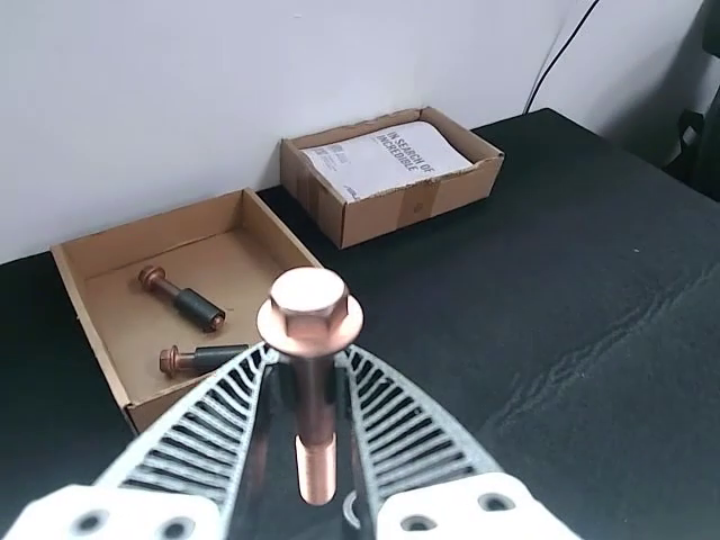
Using depth, how far is the spot at x=172, y=182 from the spot at x=21, y=476?
=> ~23.1 cm
So how far away from us is the spot at x=522, y=275 in this picture?
=> ~43.7 cm
For this image, is the spot at x=635, y=221 less than 20 cm away from the camera? Yes or no?
=> no
distance camera the spot at x=172, y=182
=> ~41.3 cm
Along the viewing direction, how far away is the spot at x=704, y=201?
=> ~56.3 cm
For this image, determine the depth of the spot at x=320, y=349.
=> ~10.8 cm
